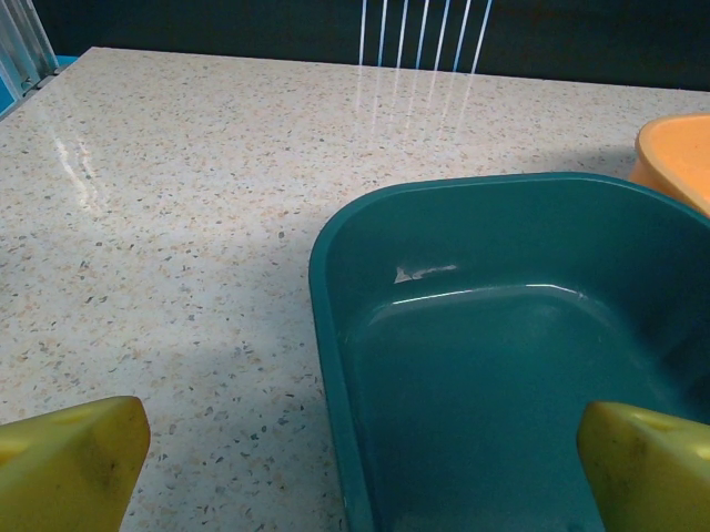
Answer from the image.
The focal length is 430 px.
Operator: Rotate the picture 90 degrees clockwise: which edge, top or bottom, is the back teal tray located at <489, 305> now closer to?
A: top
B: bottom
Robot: B
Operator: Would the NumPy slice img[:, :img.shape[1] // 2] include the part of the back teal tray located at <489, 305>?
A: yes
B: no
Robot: B
